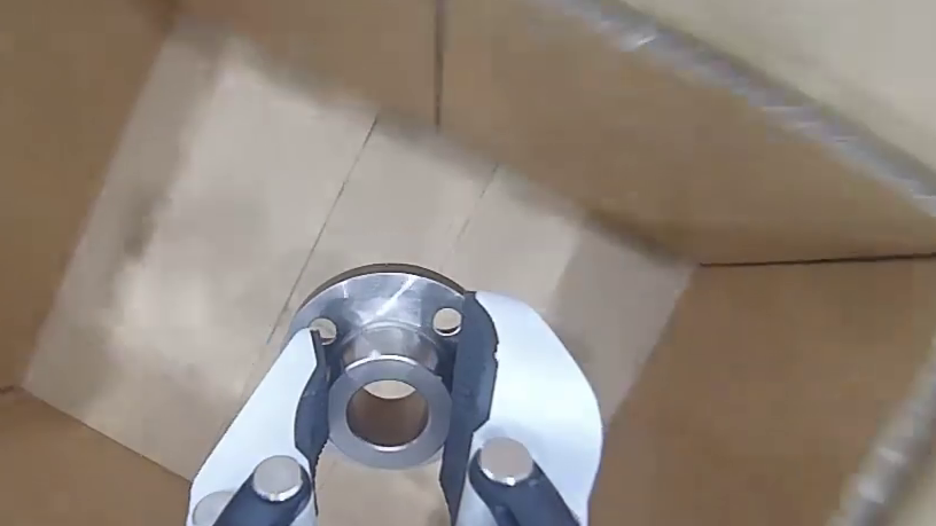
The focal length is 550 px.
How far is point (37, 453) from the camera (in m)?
0.26
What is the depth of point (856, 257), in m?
0.16
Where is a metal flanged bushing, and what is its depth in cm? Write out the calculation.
Location: (395, 344)
Edge pixels: (360, 462), (382, 266)
Size in the image = sqrt((382 - 360)**2 + (462 - 266)**2) = 197 px
Real size ~ 4.7 cm
Distance from the camera = focal length * real size / size in the image = 550 * 4.7 / 197 = 13.1 cm
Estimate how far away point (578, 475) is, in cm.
9.4
